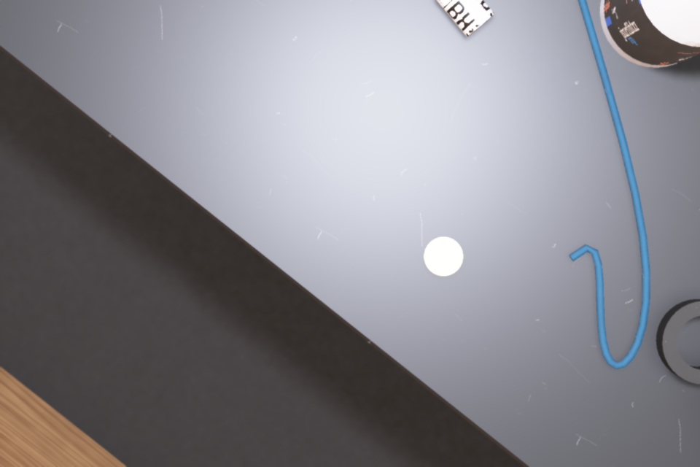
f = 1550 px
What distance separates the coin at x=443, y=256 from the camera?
92cm
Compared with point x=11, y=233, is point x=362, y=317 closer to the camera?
yes
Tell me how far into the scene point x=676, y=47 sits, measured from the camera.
82cm
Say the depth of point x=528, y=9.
92cm
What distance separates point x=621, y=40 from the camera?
89cm
